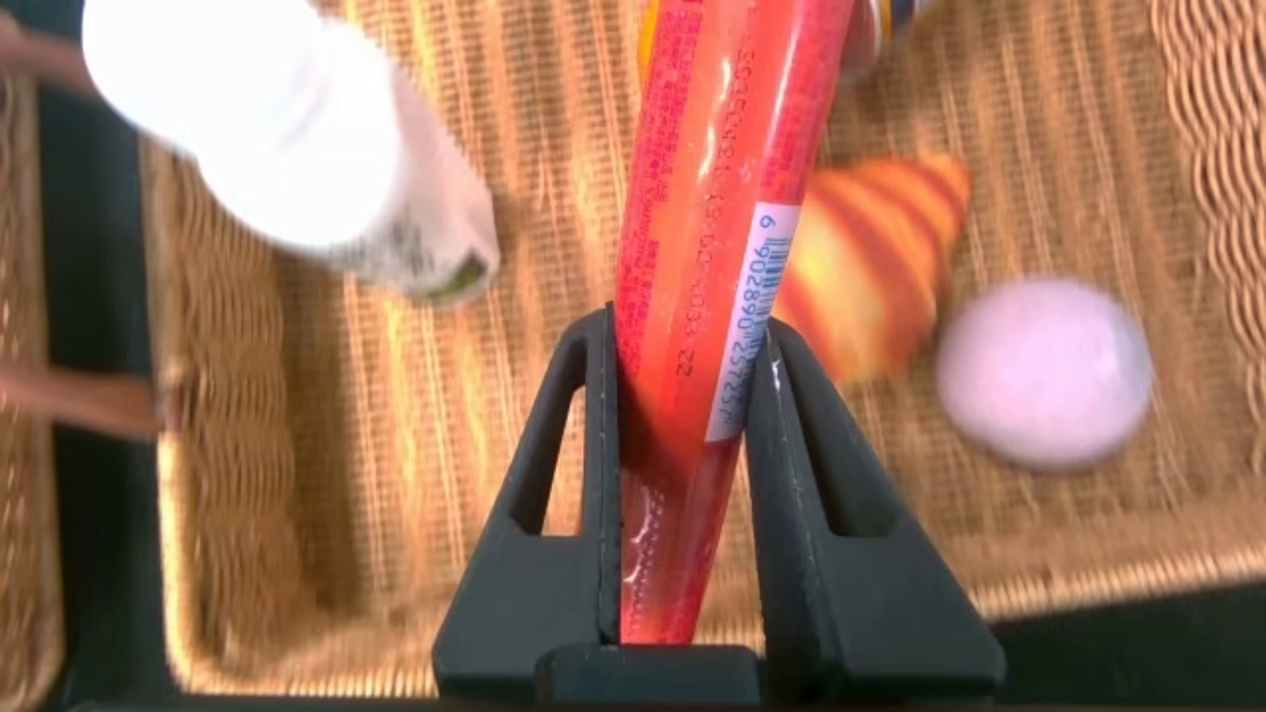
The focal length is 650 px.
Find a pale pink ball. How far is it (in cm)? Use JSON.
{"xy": [1043, 364], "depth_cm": 21.1}
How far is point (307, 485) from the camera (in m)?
0.26
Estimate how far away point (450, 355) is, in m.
0.27
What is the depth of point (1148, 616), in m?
0.25
